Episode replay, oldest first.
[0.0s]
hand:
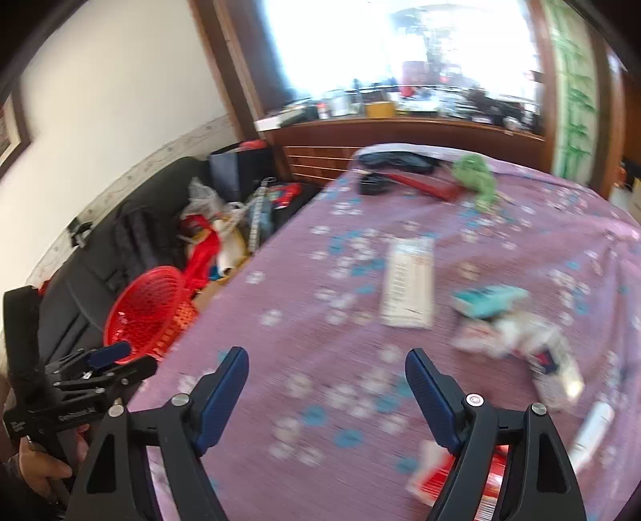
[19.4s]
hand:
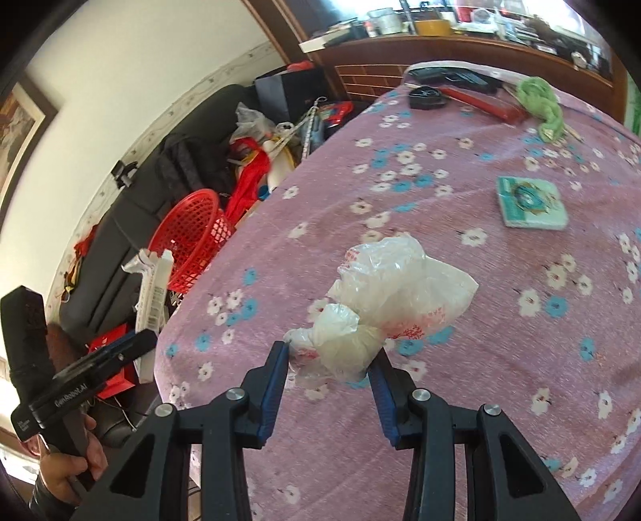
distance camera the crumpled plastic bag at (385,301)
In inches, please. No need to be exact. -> 4 in.
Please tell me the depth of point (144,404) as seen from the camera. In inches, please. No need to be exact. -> 32 in.
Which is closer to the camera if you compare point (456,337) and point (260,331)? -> Point (456,337).
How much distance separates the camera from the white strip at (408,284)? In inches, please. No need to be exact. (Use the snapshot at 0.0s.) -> 11 in.
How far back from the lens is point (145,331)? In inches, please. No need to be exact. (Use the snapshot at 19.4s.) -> 7 in.
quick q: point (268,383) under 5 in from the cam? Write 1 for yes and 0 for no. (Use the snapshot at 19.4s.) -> 1
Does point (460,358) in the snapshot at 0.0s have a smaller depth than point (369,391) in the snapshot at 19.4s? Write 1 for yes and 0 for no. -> 0
